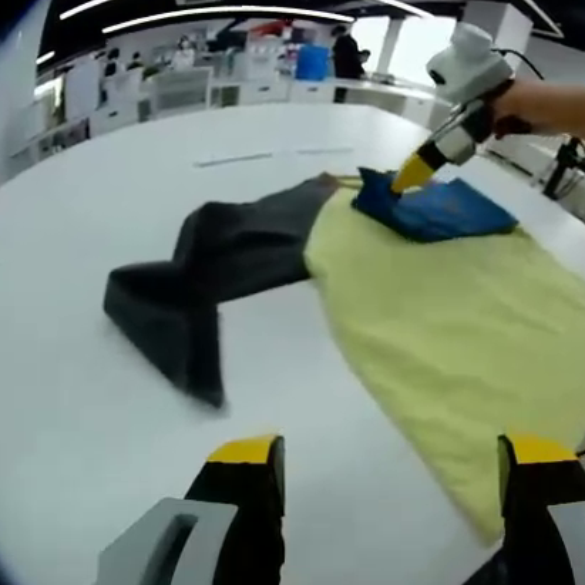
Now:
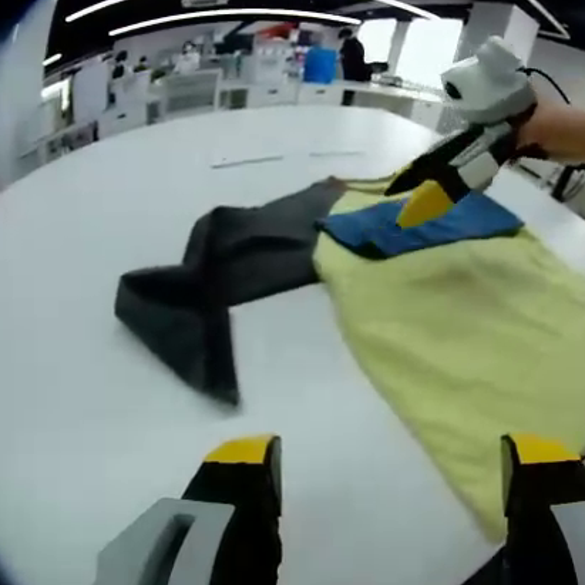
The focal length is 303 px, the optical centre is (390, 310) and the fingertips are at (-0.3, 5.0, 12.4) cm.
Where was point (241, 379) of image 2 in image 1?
[227, 379]
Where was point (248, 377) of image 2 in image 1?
[234, 377]
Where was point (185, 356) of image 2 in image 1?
[172, 356]
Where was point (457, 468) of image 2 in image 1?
[451, 469]
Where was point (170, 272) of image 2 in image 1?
[159, 268]
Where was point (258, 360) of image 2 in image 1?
[245, 359]
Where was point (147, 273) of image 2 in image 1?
[137, 269]
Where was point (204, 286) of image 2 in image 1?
[192, 283]
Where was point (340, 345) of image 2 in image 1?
[330, 342]
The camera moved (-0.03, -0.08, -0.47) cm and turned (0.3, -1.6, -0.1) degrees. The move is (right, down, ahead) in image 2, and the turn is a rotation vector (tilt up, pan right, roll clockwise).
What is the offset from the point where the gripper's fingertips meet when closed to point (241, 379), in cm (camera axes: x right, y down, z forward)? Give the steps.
In image 1: (227, 379)
Lens distortion: too large to triangulate
Depth by eye ≈ 17.6 cm
Right of the camera ≈ -9.6 cm
Down from the camera ≈ 4.5 cm
From the fingertips = (right, down, depth) - fingertips = (-9.6, 4.5, 17.6) - (-0.3, 5.0, 12.4) = (-9.3, -0.5, 5.2) cm
If I closed now, would that point be between the fingertips? no
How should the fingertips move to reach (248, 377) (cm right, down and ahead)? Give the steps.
In image 1: (234, 377)
Lens distortion: too large to triangulate
Depth by eye ≈ 17.9 cm
Right of the camera ≈ -9.3 cm
Down from the camera ≈ 4.4 cm
From the fingertips = (right, down, depth) - fingertips = (-9.3, 4.4, 17.9) - (-0.3, 5.0, 12.4) = (-9.0, -0.6, 5.5) cm
If I closed now, would that point be between the fingertips? no
